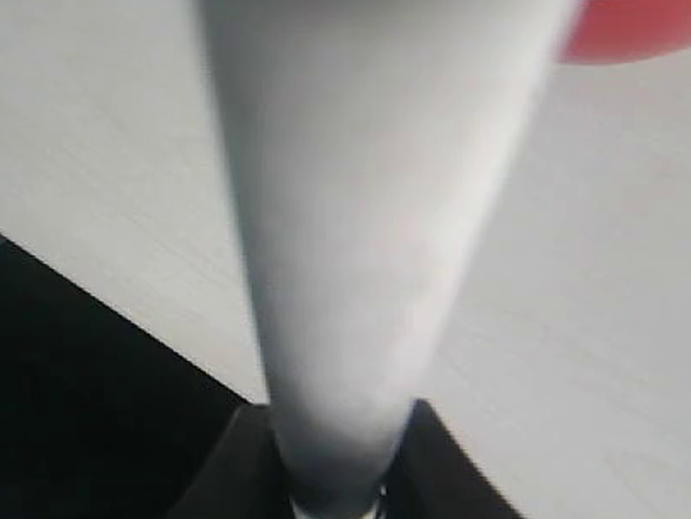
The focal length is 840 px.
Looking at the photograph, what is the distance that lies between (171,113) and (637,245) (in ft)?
0.53

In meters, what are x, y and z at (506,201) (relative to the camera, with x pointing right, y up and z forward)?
(0.052, 0.019, 0.273)

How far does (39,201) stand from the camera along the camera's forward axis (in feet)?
1.01

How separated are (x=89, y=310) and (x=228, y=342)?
0.06m

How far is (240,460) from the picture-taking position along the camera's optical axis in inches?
3.89

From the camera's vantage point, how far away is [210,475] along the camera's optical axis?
0.10 metres

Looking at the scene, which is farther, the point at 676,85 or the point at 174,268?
the point at 174,268

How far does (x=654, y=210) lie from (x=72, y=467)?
240mm

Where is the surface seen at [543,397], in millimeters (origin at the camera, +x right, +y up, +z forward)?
(64, -45, 276)

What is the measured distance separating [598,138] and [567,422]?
3.60 inches

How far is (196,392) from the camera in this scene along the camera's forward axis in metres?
0.31

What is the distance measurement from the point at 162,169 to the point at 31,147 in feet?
0.17

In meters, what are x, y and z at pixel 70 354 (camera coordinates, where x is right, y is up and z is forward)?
(-0.105, -0.036, 0.320)

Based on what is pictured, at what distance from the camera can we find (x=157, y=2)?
0.952ft

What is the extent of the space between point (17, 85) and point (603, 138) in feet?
0.68

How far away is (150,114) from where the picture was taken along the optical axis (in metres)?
0.29

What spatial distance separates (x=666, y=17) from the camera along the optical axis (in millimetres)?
148

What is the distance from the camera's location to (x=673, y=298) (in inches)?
10.44

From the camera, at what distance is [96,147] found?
0.987 feet
